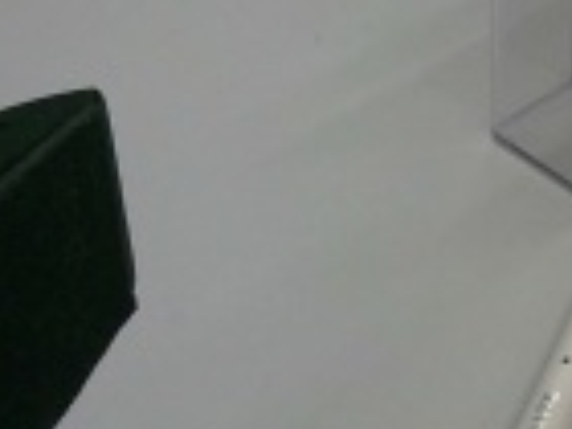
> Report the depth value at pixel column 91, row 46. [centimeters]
It's roughly 35.4 centimeters from the lens.
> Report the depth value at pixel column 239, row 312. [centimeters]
It's roughly 24.2 centimeters from the lens.
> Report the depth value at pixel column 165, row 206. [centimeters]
It's roughly 27.9 centimeters from the lens.
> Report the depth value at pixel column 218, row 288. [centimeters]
It's roughly 25.0 centimeters from the lens.
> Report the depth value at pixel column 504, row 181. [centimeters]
It's roughly 26.5 centimeters from the lens.
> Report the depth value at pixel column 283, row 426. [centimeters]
It's roughly 21.3 centimeters from the lens.
